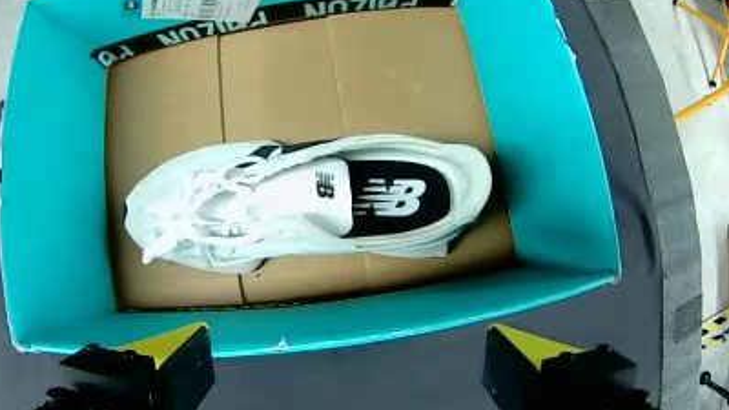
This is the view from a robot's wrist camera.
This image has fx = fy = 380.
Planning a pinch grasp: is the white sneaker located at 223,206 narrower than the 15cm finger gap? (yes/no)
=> yes
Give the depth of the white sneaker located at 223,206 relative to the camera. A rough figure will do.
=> 10in
